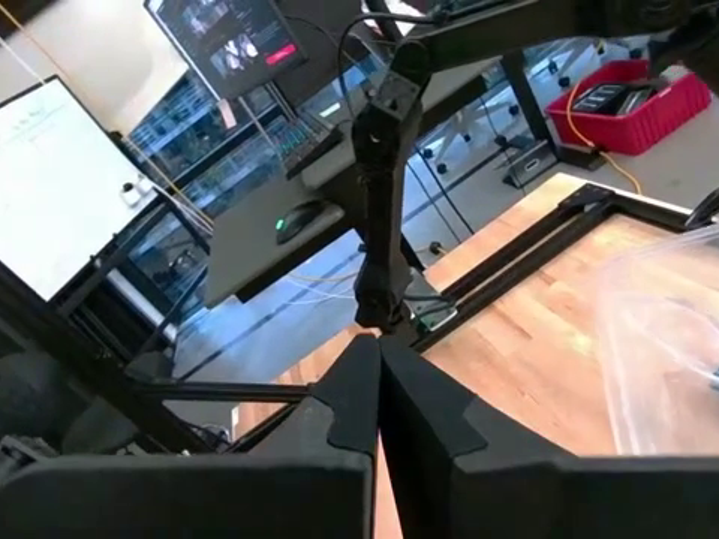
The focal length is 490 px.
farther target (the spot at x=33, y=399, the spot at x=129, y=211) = The spot at x=129, y=211.
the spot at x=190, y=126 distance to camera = 3.39 m.
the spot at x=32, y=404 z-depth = 1.64 m.
